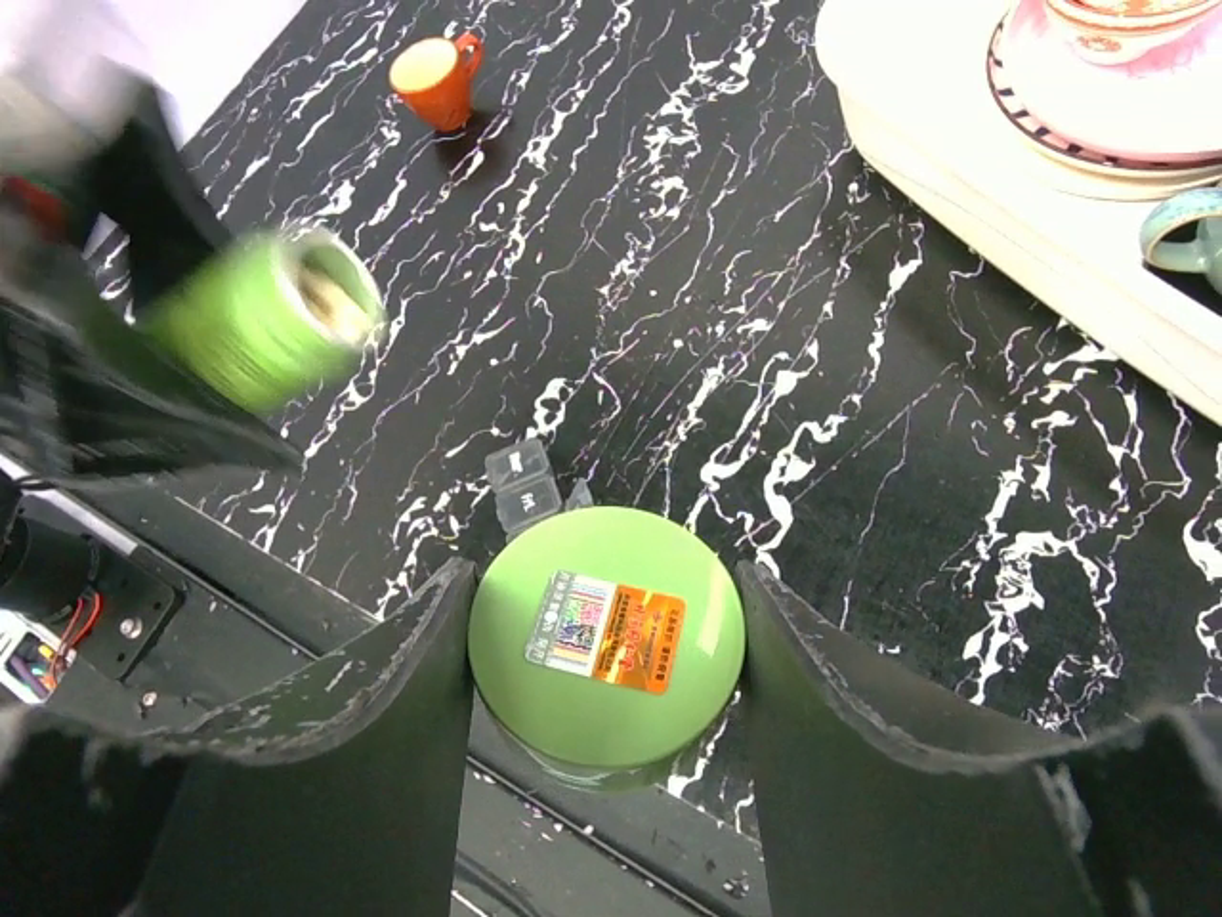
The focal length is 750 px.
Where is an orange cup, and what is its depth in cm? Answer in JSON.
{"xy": [434, 79], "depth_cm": 61.3}
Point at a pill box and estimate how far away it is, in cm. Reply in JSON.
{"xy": [518, 472], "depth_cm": 47.7}
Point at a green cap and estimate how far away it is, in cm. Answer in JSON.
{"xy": [608, 619], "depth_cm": 12.9}
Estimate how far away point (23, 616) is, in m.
0.530
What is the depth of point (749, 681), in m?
0.129
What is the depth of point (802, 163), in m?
0.553
